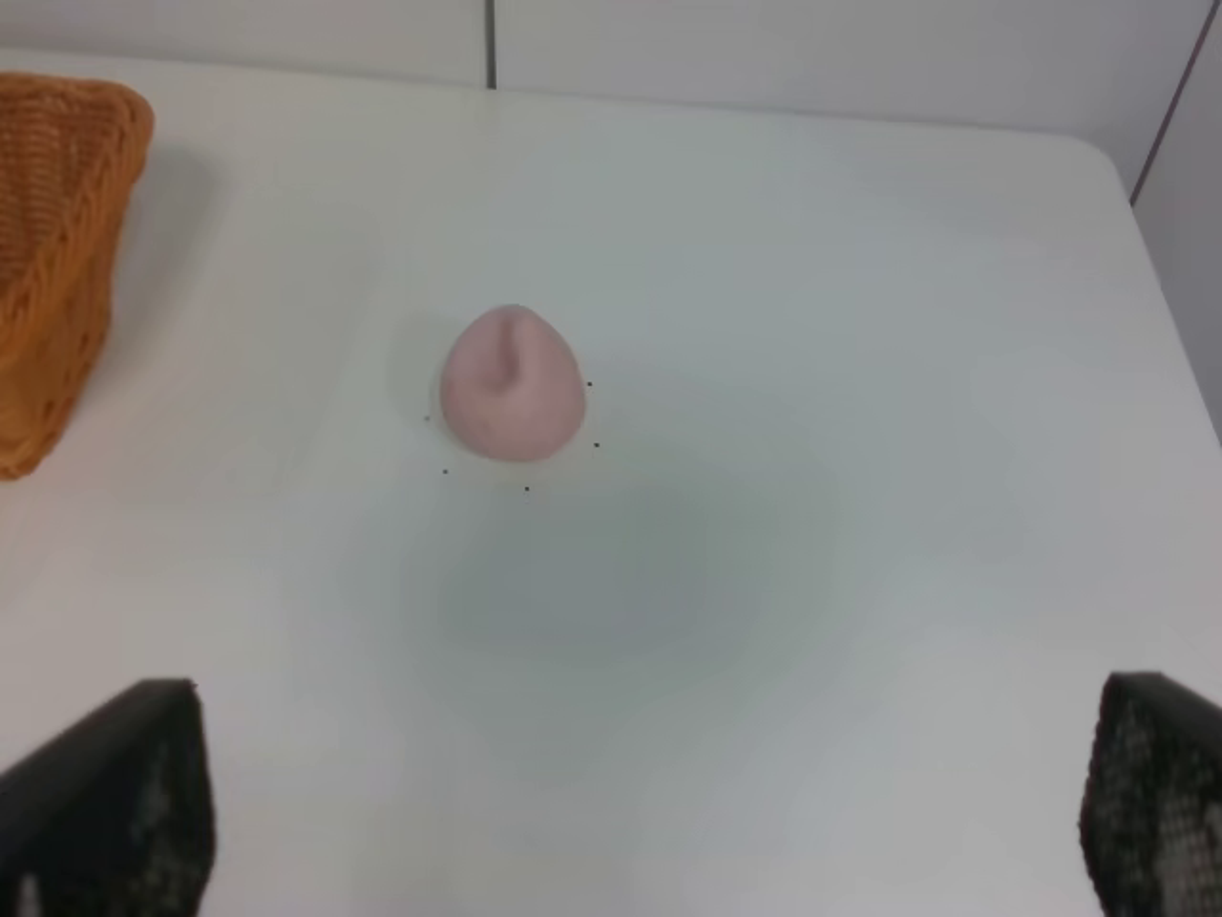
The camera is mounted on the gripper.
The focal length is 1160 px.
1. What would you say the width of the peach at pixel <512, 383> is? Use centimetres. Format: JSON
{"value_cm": 7}
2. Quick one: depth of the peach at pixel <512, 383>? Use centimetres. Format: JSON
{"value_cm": 49}
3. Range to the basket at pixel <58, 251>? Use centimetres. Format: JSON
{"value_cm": 45}
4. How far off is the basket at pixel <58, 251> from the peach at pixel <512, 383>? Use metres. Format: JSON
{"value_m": 0.18}
